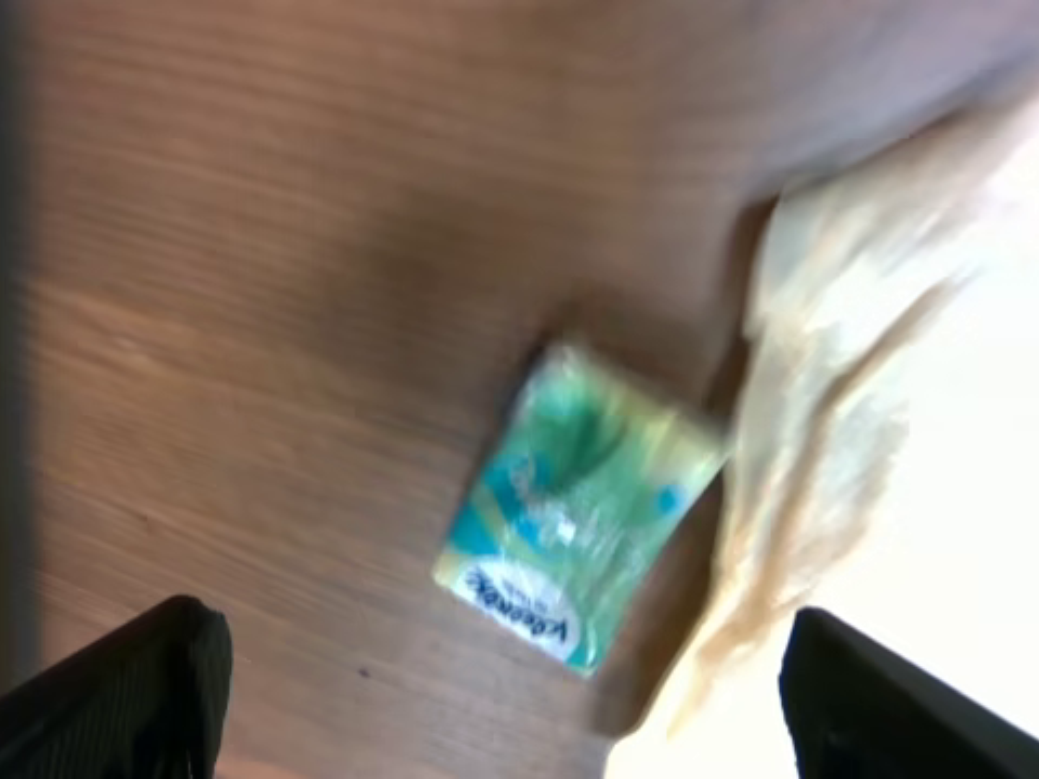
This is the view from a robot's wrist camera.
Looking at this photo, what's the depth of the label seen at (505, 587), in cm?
18.1 cm
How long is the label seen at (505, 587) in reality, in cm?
3.3 cm
